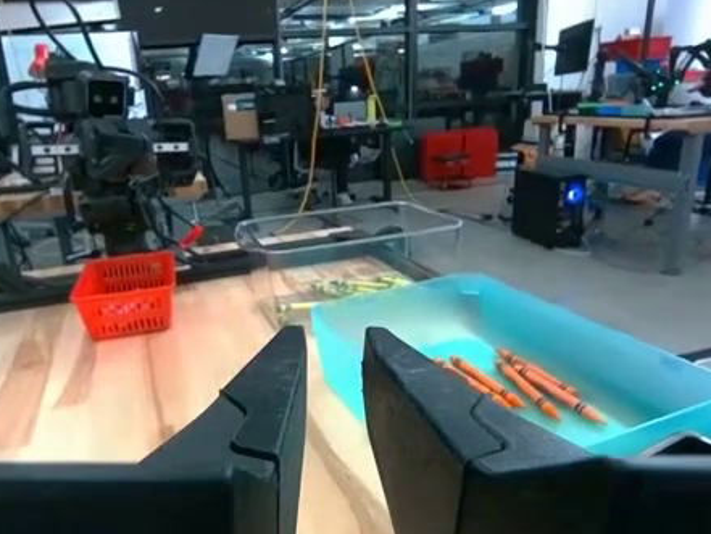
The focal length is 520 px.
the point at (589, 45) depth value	147 inches
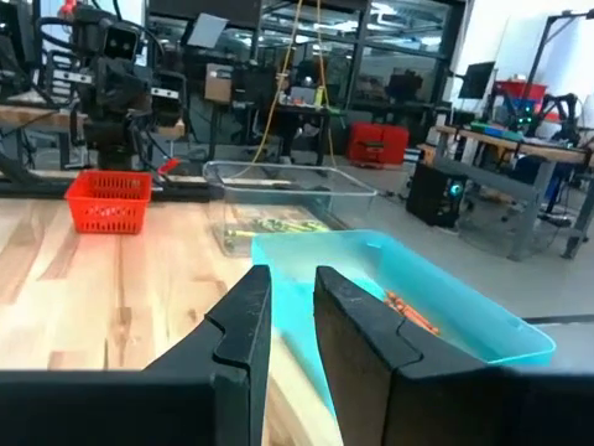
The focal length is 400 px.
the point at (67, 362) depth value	12 inches
